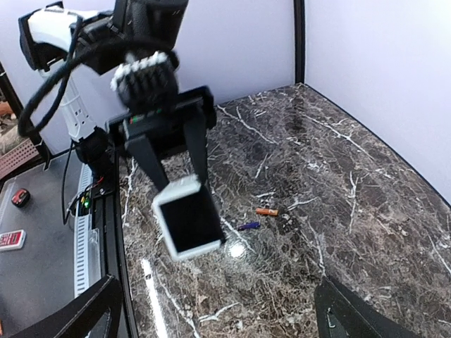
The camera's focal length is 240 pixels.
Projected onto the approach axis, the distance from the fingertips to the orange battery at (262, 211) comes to 12.8 in.
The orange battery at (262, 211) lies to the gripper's right.
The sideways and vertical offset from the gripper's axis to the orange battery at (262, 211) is 3.4 in right and 7.5 in down.
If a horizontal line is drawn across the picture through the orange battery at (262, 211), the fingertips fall below it.
